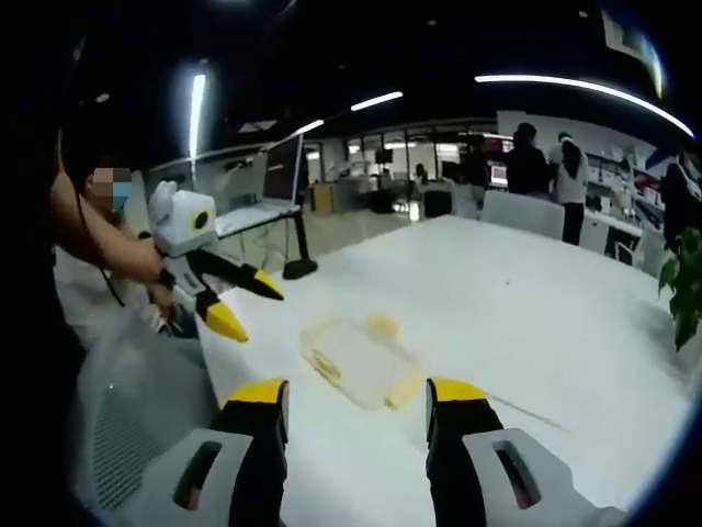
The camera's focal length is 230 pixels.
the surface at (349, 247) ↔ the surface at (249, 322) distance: 17.4 inches
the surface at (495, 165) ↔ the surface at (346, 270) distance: 117.3 inches
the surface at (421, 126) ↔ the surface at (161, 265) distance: 215.8 inches
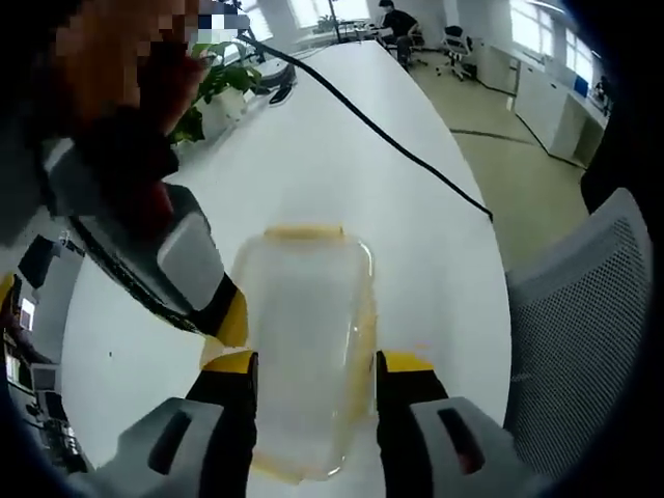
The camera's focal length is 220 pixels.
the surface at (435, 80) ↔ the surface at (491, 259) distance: 124.3 inches
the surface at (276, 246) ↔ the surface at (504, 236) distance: 49.5 inches
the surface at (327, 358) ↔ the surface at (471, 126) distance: 84.4 inches
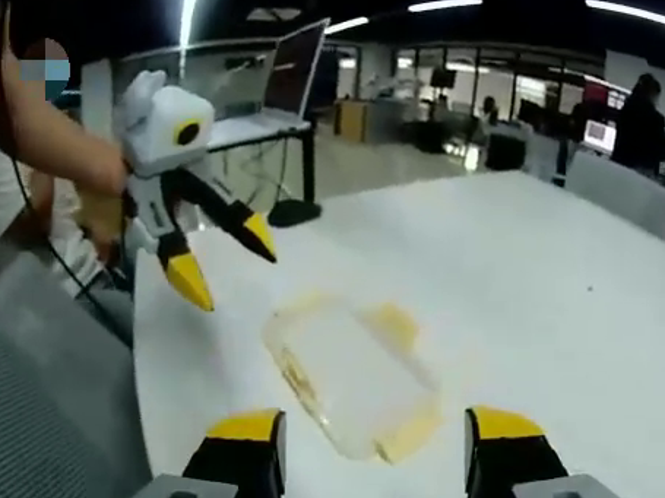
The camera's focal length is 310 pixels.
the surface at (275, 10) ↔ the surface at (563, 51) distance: 185.3 inches
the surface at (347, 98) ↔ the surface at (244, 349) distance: 206.7 inches
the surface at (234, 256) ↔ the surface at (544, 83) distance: 204.2 inches
